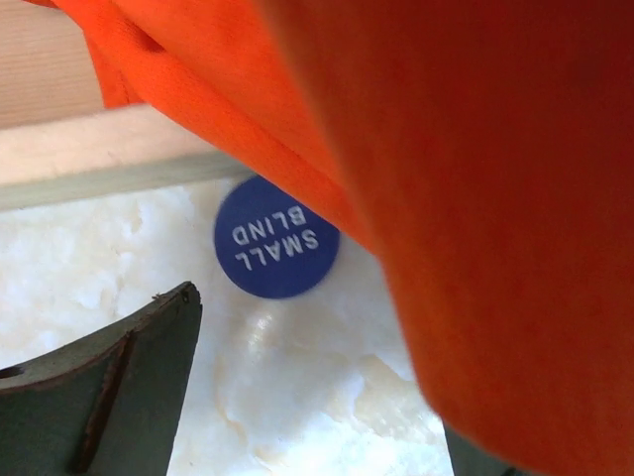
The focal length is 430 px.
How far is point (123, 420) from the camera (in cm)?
8.8
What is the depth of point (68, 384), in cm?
6.8
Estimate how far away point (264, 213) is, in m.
0.161
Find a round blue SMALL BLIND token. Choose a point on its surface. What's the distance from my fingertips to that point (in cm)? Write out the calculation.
Where the fingertips would meet: pixel (309, 293), depth ≈ 14.9 cm
Round blue SMALL BLIND token: pixel (276, 243), depth ≈ 16.1 cm
Forward = object depth − fingertip depth = 16.1 − 14.9 = 1.2 cm
Right of the fingertips ≈ -1.2 cm
Down from the fingertips ≈ -1.7 cm
Straight-line distance = √(forward² + right² + down²) = √(1.2² + (-1.2)² + (-1.7)²) = 2.4 cm
